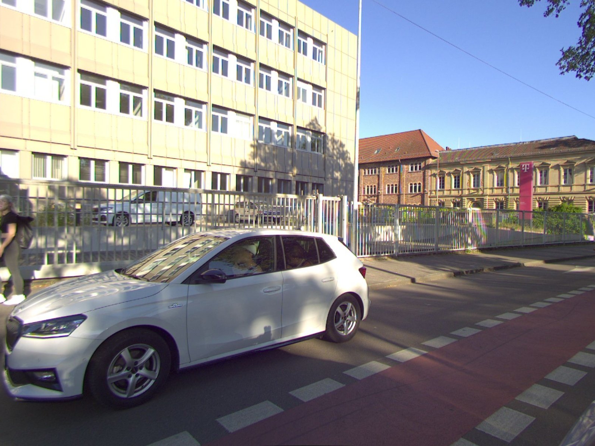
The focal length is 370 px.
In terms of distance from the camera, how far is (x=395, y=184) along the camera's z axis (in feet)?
214

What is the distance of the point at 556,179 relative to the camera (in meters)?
47.7

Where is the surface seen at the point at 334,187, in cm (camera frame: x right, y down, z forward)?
(404, -378, 4046)

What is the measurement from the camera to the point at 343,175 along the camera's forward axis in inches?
1632

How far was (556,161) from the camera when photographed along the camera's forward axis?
156 ft

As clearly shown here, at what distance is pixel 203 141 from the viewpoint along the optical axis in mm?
29482

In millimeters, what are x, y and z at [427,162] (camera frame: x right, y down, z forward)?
(21719, -9706, 60837)

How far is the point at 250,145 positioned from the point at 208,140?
424 cm

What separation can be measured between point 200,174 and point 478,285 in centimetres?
2477

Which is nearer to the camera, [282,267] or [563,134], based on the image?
[282,267]

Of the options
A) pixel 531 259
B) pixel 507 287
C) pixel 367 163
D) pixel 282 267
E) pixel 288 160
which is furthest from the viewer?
pixel 367 163

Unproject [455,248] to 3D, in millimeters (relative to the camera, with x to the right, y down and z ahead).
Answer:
(6705, 1021, 15481)

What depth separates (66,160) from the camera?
23184 millimetres

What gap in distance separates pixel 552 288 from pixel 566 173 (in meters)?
49.1

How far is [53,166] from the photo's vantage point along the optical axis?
23011 millimetres

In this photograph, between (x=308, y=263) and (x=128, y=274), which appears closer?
(x=128, y=274)

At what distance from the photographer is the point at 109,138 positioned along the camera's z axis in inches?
970

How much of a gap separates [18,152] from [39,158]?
1099mm

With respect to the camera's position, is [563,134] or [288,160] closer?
[288,160]

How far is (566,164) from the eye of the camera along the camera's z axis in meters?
46.9

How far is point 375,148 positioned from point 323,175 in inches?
1377

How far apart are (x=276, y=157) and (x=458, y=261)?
2453 cm

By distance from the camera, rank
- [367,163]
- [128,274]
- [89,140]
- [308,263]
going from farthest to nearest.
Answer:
1. [367,163]
2. [89,140]
3. [308,263]
4. [128,274]
